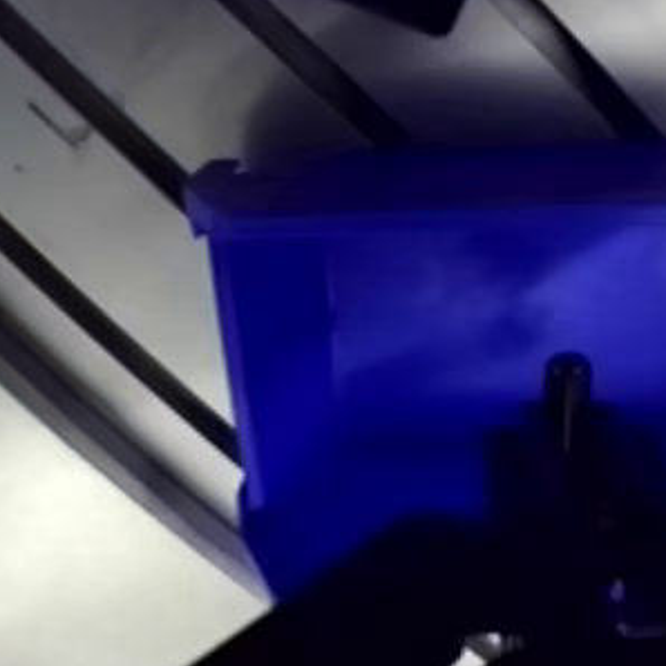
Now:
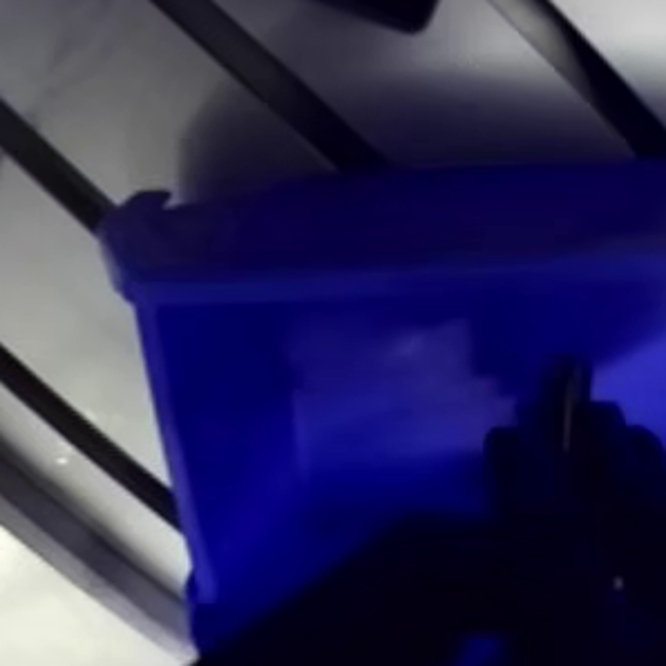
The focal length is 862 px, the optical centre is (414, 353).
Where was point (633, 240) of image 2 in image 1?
[603, 192]
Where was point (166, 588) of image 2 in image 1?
[216, 512]
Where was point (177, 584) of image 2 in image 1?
[227, 507]
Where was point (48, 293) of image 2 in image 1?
[125, 247]
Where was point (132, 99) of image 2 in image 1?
[205, 85]
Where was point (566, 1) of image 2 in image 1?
[563, 10]
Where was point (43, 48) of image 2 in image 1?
[129, 40]
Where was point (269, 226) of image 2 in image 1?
[324, 184]
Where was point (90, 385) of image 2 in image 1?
[158, 326]
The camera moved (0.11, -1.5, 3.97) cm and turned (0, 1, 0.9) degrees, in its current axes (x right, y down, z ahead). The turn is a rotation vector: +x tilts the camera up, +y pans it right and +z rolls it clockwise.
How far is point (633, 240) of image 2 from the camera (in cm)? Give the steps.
Same point in image 1: (603, 192)
Lens distortion: too large to triangulate
Depth ≈ 12.0 cm
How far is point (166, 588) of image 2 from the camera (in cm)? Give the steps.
Same point in image 1: (216, 512)
Lens distortion: too large to triangulate
Depth ≈ 23.2 cm
